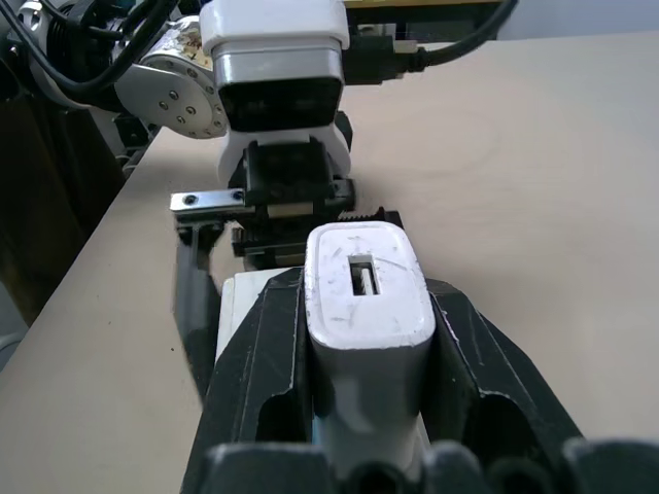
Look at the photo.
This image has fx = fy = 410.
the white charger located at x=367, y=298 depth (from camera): 2.9 inches
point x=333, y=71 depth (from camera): 5.0 inches
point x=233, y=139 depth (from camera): 6.5 inches
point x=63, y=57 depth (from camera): 9.3 inches
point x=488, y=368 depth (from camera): 2.5 inches
